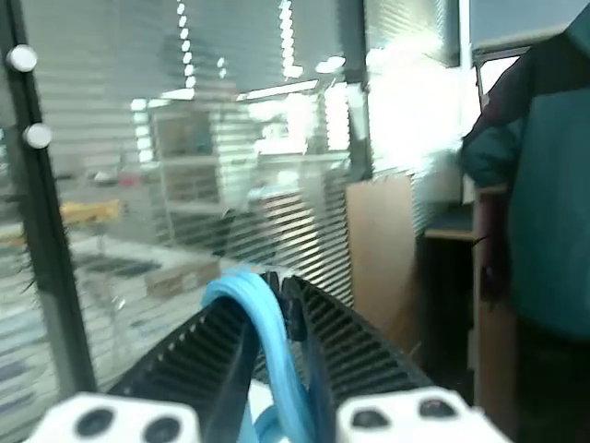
Give me the depth of pixel 215,157.

About 80.1 cm.

Give me the depth of pixel 29,382.

About 59.6 cm.

Give me the depth of pixel 155,31.

About 69.0 cm.

Give me the depth of pixel 197,124.

About 76.5 cm.

Give me the depth of pixel 62,241.

About 59.0 cm.

